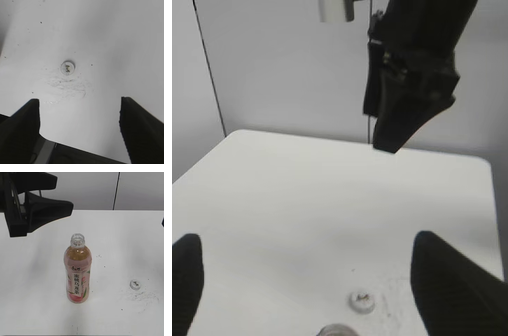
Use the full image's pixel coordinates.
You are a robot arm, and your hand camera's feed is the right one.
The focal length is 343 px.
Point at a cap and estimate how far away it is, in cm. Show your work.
Location: (360, 301)
Opposite edges: (348, 302), (374, 302)
Size in pixels = 374 - 348 = 26 px
Actual size ≈ 3.3 cm
Distance from the camera = focal length · actual size / size in pixels = 343 · 3.3 / 26 = 43.5 cm
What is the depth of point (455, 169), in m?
0.67
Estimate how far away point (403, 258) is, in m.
0.50
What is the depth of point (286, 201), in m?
0.63
